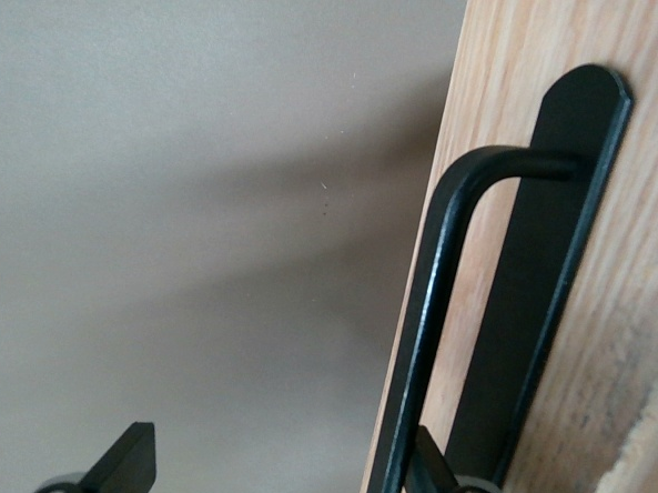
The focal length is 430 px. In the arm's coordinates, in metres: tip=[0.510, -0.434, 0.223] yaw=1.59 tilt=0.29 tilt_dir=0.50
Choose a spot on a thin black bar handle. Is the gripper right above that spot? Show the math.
Thin black bar handle: pixel (427, 322)
Going straight down, the gripper lands at: (254, 228)
Offset right in the image: about 0.039 m
Offset up in the image: about 0.056 m (measured in the arm's xy plane; from this camera angle, the point appears below the landing spot)
Image right, in the arm's axes = (cos(yaw), sin(yaw)) = (cos(1.59), sin(1.59)) = (-0.019, 1.000)
Image up, in the arm's axes = (-sin(yaw), cos(yaw)) = (-1.000, -0.019)
Move = offset right * image right + offset up * image up = 0.039 * (-0.019, 1.000) + 0.056 * (-1.000, -0.019) = (-0.057, 0.038) m
New position = tip + move = (0.510, -0.434) + (-0.057, 0.038) = (0.453, -0.396) m
Length of the move = sqrt((-0.057)^2 + 0.038^2) = 0.069 m
Lined up (within 0.02 m)? 0.069 >= 0.02, so no
